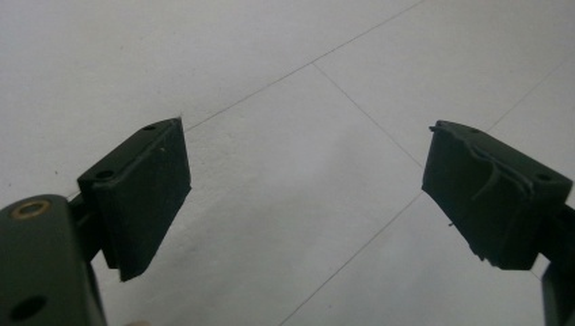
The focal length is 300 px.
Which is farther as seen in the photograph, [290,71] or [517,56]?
[517,56]

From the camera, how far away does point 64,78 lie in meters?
0.147

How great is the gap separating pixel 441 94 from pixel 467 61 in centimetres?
3.6

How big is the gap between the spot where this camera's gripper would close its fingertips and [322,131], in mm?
43

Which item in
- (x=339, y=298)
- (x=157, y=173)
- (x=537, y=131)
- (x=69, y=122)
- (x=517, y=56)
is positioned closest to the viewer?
(x=157, y=173)

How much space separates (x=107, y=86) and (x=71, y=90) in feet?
0.055

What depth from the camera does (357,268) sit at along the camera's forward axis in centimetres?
11.9

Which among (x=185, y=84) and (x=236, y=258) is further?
(x=185, y=84)

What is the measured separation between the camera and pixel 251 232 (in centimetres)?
12.1

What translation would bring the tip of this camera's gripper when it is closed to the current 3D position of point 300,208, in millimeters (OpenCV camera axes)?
(1, 24, 20)

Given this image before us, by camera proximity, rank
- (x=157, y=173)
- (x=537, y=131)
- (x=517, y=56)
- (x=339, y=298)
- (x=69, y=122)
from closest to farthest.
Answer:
1. (x=157, y=173)
2. (x=339, y=298)
3. (x=69, y=122)
4. (x=537, y=131)
5. (x=517, y=56)

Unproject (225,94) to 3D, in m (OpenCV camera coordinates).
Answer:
(-0.032, -0.035, 0.152)

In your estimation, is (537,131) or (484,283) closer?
(484,283)

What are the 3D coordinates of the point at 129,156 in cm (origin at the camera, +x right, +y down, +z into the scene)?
(-3.8, -0.2, 7.0)

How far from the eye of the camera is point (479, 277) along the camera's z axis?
4.78 inches

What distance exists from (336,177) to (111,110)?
11.2 centimetres

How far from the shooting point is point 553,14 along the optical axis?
0.208 meters

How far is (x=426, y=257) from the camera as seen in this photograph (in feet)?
0.405

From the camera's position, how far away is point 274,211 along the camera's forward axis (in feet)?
0.415

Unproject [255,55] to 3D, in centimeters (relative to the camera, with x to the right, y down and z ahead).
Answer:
(-1.8, -6.1, 16.6)

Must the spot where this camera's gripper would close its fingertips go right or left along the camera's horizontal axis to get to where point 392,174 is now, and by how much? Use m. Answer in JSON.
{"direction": "right", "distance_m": 0.045}

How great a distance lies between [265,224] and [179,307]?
0.044m

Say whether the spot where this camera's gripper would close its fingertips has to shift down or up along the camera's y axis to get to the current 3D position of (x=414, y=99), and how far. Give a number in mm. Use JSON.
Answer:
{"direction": "up", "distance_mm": 30}

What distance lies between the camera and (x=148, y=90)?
148 mm

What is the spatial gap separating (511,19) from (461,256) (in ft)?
0.584

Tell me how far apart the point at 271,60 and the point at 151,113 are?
0.070m

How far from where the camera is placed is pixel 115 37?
0.531 ft
